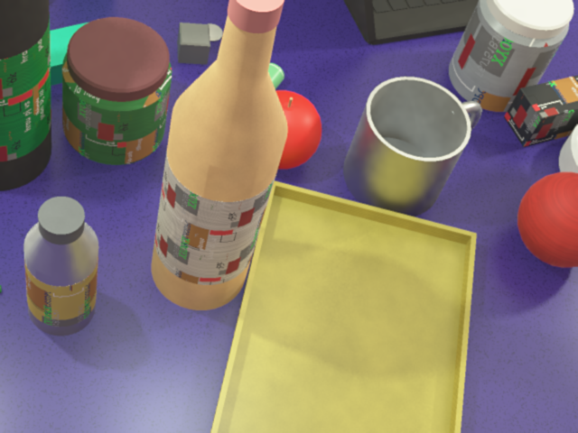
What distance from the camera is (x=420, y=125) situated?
2.902ft

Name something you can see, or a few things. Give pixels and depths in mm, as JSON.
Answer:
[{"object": "mug", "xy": [412, 131], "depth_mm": 894}]

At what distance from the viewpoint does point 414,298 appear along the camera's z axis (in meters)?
0.815

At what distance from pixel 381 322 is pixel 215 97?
0.277 m

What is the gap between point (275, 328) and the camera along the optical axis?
776 millimetres

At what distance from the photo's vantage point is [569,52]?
102.1cm

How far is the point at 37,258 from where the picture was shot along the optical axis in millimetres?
668

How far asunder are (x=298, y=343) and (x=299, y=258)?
0.078m

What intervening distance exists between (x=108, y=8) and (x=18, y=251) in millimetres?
279

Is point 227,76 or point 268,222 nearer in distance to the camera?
point 227,76

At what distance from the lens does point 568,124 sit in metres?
0.933

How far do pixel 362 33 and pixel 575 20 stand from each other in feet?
0.805

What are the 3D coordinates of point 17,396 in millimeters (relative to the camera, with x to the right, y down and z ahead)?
(-194, 129, 710)

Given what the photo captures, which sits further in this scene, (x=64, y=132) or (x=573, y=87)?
(x=573, y=87)

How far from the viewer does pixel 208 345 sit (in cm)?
76.1

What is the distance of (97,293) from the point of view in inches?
30.22

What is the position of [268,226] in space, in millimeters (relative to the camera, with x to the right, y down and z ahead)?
(-17, 9, 828)
